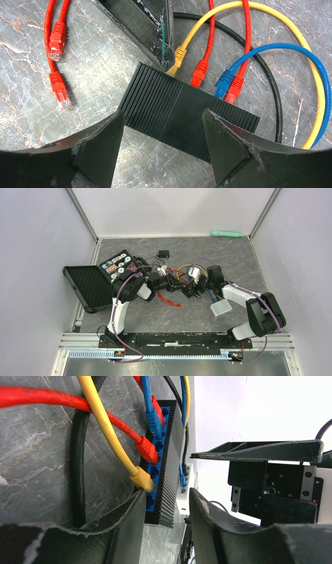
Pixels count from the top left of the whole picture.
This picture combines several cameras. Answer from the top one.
<question>In the direction the gripper is pointing, how far off is the yellow plug at [179, 52]? I need it in centimeters.</question>
<answer>7.2 cm</answer>
<question>Determine the axial distance between the fingertips and the network switch at [184, 113]. I need it in centimeters.</question>
<answer>1.4 cm</answer>
<question>Whether the network switch at [184, 113] is to the gripper's right. Answer yes or no.</question>
<answer>Yes</answer>
<question>hand lined up w/ the yellow plug at [179, 52] to within 1 cm? Answer yes or no.</question>
<answer>No</answer>
